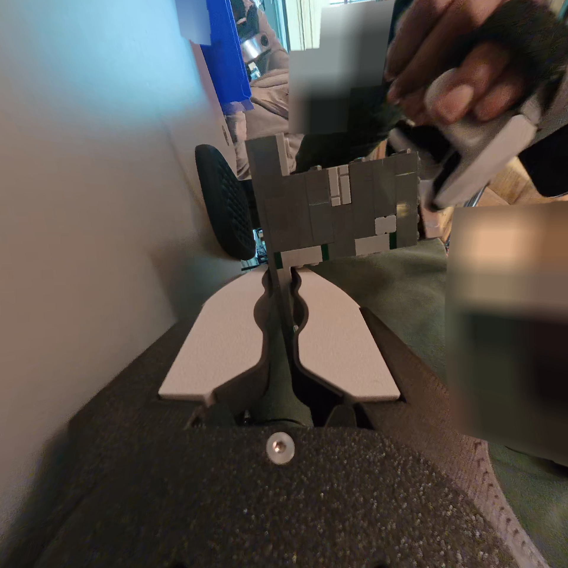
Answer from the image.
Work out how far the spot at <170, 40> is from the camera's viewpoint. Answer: 25.4 cm, roughly.
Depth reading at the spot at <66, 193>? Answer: Maybe 8.6 cm.
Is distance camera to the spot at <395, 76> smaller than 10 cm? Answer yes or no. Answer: No
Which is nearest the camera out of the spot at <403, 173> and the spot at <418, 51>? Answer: That would be the spot at <403, 173>.
